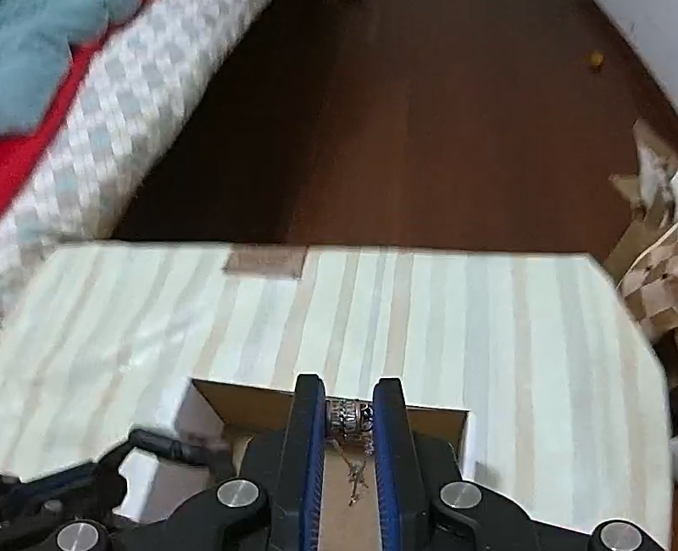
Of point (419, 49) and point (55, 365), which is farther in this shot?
point (419, 49)

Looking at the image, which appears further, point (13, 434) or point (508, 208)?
point (508, 208)

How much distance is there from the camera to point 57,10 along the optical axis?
2.398ft

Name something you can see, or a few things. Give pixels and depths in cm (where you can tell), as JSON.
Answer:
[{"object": "thin silver chain", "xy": [347, 411]}, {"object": "bed", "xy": [28, 106], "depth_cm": 63.0}]

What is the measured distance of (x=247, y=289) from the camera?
0.448 metres

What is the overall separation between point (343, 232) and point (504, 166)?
1.398 feet

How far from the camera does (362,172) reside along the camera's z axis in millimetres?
1239

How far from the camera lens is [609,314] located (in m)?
0.372

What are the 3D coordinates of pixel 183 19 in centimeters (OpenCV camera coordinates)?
(-29.9, -48.6, 88.0)

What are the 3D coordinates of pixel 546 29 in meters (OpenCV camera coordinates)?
(0.756, -0.895, 1.650)

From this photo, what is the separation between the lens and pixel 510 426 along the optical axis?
1.099 feet

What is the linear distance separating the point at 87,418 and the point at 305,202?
34.28 inches

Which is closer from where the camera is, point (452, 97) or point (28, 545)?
point (28, 545)

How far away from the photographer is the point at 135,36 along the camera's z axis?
2.674 ft

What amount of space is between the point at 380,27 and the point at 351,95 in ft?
1.669

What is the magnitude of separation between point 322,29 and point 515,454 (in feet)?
6.075

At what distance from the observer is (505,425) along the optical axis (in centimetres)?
33.5

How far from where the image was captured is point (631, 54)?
1371mm
